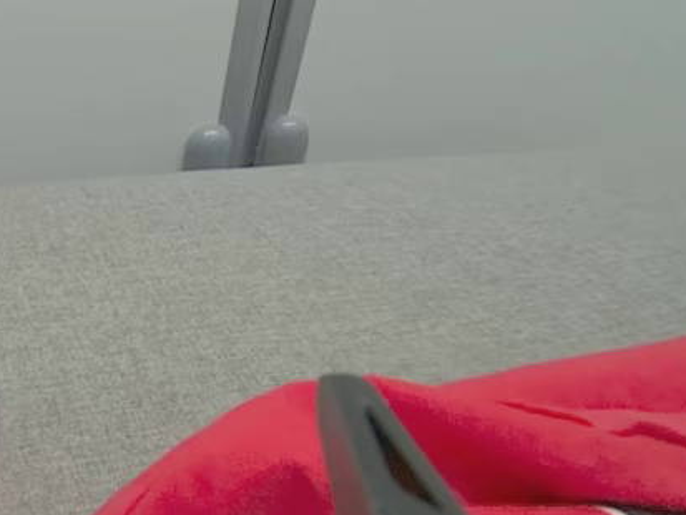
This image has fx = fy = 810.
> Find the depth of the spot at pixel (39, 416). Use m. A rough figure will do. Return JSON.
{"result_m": 0.21}
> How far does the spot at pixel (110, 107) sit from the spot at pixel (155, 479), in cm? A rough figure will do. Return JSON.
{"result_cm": 52}
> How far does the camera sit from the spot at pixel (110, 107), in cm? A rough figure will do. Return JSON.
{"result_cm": 61}
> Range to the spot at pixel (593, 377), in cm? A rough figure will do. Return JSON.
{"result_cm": 22}
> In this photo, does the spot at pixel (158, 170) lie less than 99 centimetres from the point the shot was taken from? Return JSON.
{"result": true}
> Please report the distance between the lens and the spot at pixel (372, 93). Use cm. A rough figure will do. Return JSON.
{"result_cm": 73}
